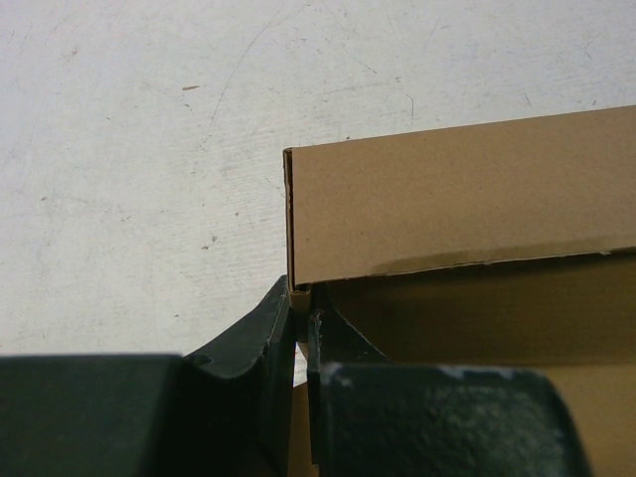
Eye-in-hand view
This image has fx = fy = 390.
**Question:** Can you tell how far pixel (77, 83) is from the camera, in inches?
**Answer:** 11.9 in

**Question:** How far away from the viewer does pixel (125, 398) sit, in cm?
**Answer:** 3.1 cm

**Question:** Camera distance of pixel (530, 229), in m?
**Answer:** 0.104 m

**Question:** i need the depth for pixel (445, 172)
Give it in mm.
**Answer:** 116 mm

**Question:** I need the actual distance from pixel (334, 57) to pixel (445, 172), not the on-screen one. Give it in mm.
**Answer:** 194 mm

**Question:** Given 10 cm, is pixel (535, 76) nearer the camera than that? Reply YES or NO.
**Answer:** NO

